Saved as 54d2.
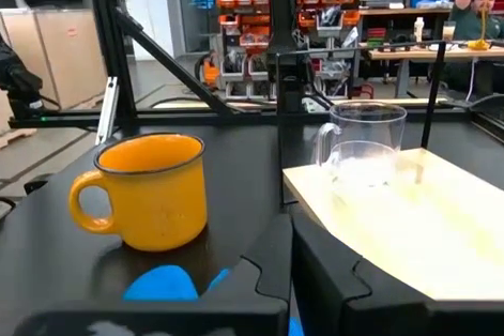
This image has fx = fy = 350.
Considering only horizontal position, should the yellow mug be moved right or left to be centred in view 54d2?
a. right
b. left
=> a.
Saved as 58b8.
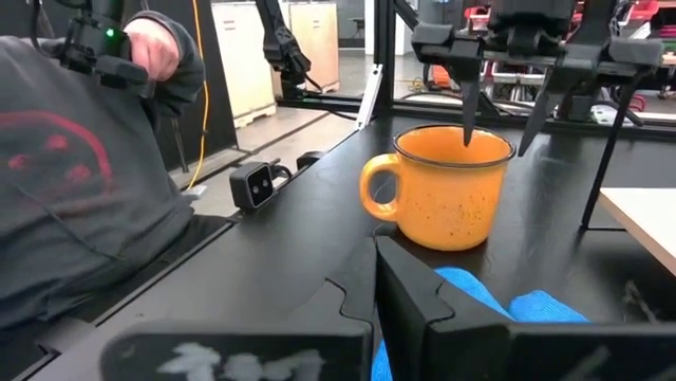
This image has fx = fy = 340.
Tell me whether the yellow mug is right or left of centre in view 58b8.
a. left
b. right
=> b.
